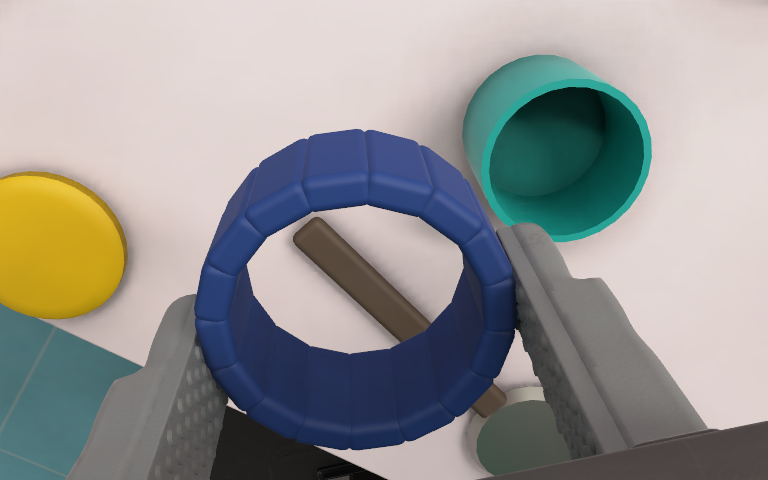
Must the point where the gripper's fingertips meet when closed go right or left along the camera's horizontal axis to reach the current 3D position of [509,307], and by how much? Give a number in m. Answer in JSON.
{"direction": "right", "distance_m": 0.030}

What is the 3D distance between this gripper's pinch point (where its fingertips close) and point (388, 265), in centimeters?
17.7

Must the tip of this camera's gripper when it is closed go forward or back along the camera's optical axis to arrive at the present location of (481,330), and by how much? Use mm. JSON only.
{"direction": "back", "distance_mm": 19}

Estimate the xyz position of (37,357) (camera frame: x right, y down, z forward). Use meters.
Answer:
(-0.650, 0.220, 1.337)

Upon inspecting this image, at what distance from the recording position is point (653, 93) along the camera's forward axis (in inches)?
12.32

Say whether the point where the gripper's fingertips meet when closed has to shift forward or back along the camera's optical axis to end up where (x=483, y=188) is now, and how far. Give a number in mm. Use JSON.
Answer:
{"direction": "forward", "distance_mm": 112}

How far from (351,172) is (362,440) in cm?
6.0

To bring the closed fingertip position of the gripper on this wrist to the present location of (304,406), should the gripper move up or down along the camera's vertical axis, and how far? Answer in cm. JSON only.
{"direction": "down", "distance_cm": 2.3}

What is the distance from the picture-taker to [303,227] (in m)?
0.325

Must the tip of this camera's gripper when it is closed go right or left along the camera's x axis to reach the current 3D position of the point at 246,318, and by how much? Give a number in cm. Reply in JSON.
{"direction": "left", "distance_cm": 2.5}

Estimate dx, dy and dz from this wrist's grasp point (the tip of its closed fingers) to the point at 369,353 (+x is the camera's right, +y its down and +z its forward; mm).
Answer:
(2, 15, 12)

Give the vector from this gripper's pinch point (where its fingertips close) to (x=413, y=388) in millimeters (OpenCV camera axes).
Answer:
(12, 20, -5)

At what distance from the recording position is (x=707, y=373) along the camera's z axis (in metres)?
0.378

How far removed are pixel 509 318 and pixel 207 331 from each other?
60 mm

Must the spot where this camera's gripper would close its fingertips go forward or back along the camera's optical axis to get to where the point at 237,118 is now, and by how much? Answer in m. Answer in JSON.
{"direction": "forward", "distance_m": 0.144}

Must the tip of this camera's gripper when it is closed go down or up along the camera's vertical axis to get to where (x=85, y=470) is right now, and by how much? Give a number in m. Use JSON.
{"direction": "down", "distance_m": 0.023}

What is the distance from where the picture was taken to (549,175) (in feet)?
1.057

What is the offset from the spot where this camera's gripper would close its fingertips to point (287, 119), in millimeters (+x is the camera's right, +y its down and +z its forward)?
(-37, -65, 145)

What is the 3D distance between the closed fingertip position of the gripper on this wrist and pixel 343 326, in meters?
0.193
